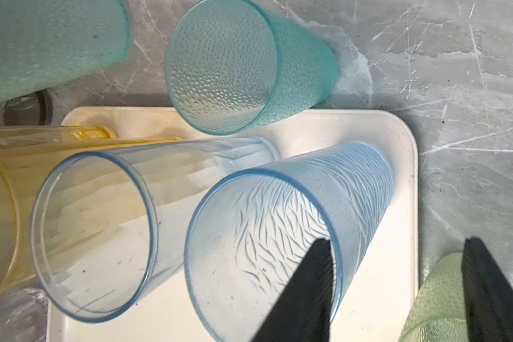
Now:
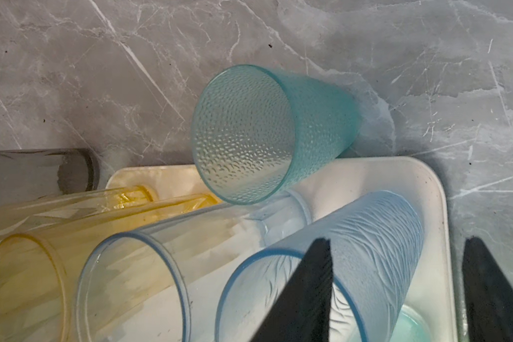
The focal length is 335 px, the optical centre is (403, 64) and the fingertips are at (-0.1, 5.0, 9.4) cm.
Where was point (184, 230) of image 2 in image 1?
[154, 156]
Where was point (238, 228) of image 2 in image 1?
[209, 162]
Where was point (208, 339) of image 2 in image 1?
[177, 261]
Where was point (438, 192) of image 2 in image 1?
[411, 147]
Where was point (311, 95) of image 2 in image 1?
[294, 35]
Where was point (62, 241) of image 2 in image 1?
[17, 162]
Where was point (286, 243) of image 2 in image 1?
[262, 167]
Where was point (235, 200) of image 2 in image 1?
[209, 130]
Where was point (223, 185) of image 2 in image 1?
[196, 117]
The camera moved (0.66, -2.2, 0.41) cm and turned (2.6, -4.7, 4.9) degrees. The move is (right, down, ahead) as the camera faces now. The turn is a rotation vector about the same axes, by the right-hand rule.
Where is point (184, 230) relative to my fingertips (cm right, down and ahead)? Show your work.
In image 1: (154, 156)
Lens distortion: small, but non-square pixels can throw off triangulation
Depth by eye ≈ 20.0 cm
Right of the camera ≈ -13.0 cm
Down from the camera ≈ 9.3 cm
From the fingertips = (right, down, depth) - fingertips = (-13.0, 9.3, 20.0) - (-0.1, 5.0, 9.4) = (-12.9, 4.3, 10.6) cm
Between the fingers? no
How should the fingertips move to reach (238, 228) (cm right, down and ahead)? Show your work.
In image 1: (209, 162)
Lens distortion: small, but non-square pixels can throw off triangulation
Depth by eye ≈ 23.0 cm
Right of the camera ≈ -11.3 cm
Down from the camera ≈ 10.5 cm
From the fingertips = (right, down, depth) - fingertips = (-11.3, 10.5, 23.0) - (-0.1, 5.0, 9.4) = (-11.2, 5.5, 13.6) cm
Between the fingers? no
